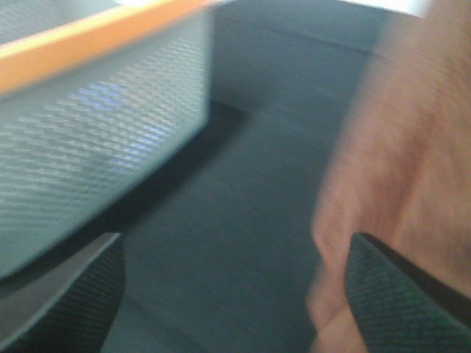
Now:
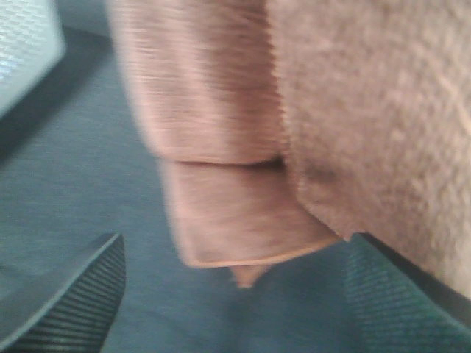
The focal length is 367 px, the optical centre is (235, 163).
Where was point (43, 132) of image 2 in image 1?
[184, 189]
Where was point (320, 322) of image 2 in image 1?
out of view
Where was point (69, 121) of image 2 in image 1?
[205, 182]
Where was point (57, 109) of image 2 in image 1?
[196, 171]
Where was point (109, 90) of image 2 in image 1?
[240, 158]
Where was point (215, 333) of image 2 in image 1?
out of view
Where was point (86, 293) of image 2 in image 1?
on the gripper
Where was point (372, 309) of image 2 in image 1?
on the gripper
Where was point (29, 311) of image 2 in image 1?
on the gripper
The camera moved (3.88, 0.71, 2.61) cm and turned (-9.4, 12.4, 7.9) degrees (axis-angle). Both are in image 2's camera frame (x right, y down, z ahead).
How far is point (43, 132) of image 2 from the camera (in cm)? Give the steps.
In image 1: (184, 189)
Lens distortion: small
Corrected for the turn = (184, 189) rotated by (9.4, -12.4, -7.9) degrees = (99, 141)
Shift in x = 99 - 43 = 56 px
Pixels from centre = 99 - 235 = -136 px
Depth = (focal length × move right - pixels from centre × move ahead) / shift = (367 × 3.88 - (-136) × 2.61) / 56 = (1423.96 - (-354.96)) / 56 = 1778.92 / 56 = 31.8 cm
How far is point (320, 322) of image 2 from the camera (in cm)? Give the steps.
In image 1: out of view, so can't triangulate
Depth by eye ≈ 25.7 cm
